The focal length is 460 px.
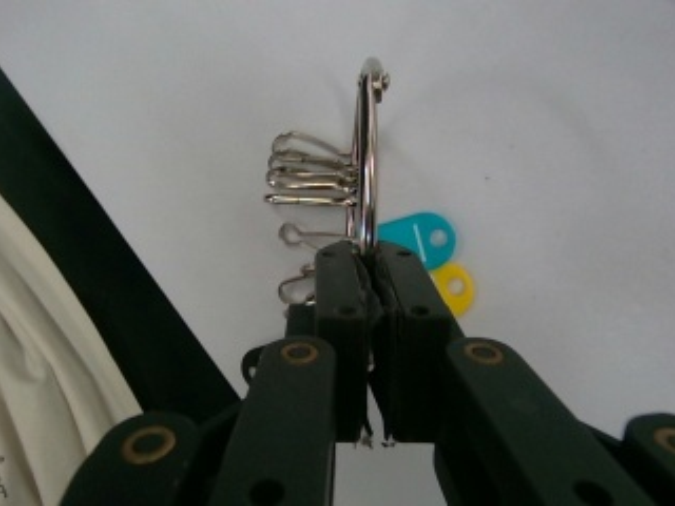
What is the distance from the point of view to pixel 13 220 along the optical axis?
325mm

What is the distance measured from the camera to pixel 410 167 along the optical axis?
0.574 feet

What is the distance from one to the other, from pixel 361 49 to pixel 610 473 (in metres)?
0.163

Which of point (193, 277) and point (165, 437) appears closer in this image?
point (165, 437)

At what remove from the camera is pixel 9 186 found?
32.8 cm

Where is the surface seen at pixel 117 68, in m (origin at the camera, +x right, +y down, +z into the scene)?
(-0.103, -0.086, 0.210)

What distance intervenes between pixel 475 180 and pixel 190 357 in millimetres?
204

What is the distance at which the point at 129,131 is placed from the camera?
0.695 ft

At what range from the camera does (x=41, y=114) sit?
0.744 ft

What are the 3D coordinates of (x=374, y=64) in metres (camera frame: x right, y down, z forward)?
(0.013, -0.068, 0.165)

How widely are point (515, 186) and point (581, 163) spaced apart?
22 millimetres

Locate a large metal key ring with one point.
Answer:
(365,148)

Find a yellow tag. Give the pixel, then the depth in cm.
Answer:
[454, 285], 17.3 cm

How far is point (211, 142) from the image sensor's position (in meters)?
0.199

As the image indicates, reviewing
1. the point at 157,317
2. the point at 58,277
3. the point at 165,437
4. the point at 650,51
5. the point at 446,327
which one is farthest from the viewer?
the point at 58,277

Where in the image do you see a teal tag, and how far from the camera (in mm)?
(418,237), 172 mm

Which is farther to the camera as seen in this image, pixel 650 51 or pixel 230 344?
pixel 230 344

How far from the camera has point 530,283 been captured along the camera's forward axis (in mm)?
167

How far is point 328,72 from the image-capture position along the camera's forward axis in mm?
180

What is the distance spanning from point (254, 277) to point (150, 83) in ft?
0.330
